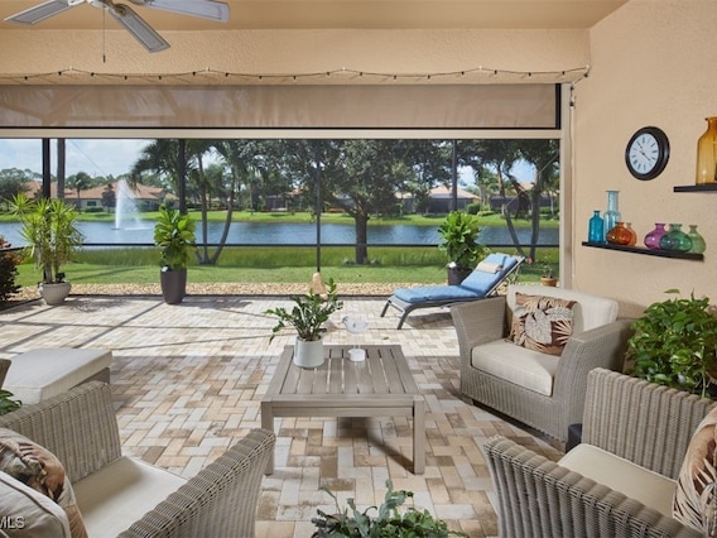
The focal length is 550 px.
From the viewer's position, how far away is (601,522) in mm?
1407

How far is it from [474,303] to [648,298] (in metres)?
1.45

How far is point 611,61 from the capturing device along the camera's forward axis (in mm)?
4573

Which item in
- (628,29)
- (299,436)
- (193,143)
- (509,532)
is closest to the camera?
(509,532)

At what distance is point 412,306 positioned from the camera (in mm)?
6056

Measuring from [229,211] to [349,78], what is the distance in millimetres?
8396

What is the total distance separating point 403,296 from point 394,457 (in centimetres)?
342

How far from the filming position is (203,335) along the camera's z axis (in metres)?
5.72

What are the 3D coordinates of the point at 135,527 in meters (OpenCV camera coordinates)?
(-0.50, 0.58, 1.22)

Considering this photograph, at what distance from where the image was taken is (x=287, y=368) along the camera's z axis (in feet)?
10.1

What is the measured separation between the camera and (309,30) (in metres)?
4.94

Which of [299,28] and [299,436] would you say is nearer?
[299,436]

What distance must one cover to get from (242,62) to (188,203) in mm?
8317

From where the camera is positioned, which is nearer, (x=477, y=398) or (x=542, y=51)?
(x=477, y=398)

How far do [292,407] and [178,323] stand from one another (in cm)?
406

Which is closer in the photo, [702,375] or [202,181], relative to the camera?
[702,375]

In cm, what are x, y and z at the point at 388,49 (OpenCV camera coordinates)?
(27, -199, 498)

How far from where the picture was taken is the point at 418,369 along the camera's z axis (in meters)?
4.52

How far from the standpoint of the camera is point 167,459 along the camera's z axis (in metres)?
2.82

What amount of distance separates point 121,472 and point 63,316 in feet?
18.2

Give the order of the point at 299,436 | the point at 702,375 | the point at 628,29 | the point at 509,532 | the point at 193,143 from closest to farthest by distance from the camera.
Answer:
the point at 509,532, the point at 702,375, the point at 299,436, the point at 628,29, the point at 193,143

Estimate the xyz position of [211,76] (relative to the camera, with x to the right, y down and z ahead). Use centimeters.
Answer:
(-135, -176, 498)

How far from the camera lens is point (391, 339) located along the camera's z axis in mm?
5661
